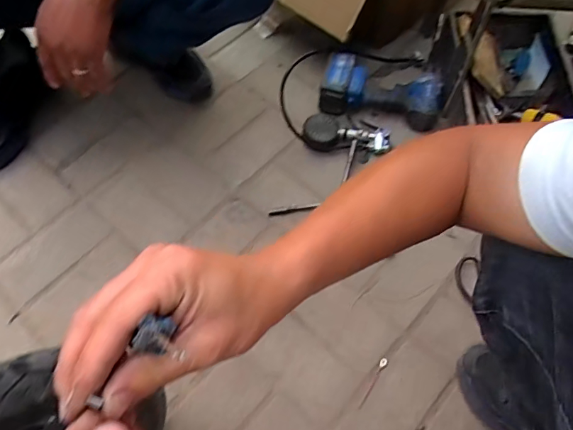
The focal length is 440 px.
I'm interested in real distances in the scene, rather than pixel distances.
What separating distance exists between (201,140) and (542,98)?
0.652 m

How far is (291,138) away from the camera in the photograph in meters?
0.840

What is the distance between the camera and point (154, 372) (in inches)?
8.89

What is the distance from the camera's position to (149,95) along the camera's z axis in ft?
3.010

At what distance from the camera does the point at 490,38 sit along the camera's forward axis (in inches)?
33.67

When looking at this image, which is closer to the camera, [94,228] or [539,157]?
[539,157]

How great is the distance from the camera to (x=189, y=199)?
0.826 metres

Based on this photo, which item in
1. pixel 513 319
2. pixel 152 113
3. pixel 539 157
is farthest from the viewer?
pixel 152 113

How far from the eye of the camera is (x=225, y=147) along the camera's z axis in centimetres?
84.2

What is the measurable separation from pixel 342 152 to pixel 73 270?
0.528m

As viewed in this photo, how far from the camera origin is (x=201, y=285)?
235 mm

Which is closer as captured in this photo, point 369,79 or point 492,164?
point 492,164

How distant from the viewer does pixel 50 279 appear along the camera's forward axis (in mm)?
793

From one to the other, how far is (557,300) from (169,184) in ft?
2.194

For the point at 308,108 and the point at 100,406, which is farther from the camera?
the point at 308,108

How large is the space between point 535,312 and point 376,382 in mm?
382

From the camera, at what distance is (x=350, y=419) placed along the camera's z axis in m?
0.667

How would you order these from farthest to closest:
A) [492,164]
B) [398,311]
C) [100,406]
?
1. [398,311]
2. [492,164]
3. [100,406]

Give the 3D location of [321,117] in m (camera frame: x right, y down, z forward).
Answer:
(0.068, -0.187, 0.852)

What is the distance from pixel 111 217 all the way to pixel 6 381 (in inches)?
17.21

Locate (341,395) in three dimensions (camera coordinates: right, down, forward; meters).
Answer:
(0.085, 0.278, 0.681)

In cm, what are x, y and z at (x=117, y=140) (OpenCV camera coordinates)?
(-33.4, -14.9, 90.4)

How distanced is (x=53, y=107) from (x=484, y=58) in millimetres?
830
